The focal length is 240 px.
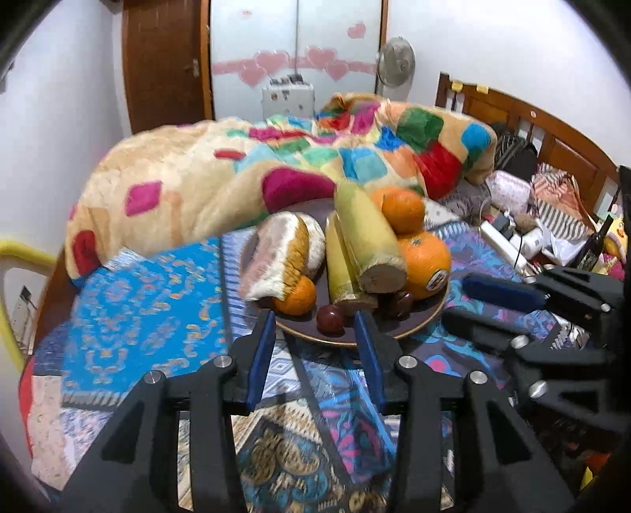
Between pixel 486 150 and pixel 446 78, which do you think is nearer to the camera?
pixel 486 150

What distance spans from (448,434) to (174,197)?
52.1cm

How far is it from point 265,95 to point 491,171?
1412mm

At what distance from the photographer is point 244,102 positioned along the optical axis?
1.57 m

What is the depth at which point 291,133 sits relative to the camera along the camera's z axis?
32.32 inches

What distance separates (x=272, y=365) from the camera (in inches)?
6.22

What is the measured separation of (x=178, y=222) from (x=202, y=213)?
48 millimetres

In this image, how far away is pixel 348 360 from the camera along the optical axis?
161mm

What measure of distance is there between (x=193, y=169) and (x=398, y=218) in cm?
45.0

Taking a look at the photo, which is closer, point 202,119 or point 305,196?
point 305,196

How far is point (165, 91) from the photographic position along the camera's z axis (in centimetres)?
160.1

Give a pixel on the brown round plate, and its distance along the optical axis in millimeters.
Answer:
(410, 329), 156 millimeters

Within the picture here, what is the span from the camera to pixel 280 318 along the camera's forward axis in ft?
0.55

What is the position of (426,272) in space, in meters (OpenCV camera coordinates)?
(0.079, 0.013, 0.161)

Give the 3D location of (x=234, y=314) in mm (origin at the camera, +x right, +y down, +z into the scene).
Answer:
(-68, 50, 190)

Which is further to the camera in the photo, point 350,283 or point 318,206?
point 318,206

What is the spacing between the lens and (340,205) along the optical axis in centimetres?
19.6

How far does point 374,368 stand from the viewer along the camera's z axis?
0.252 feet
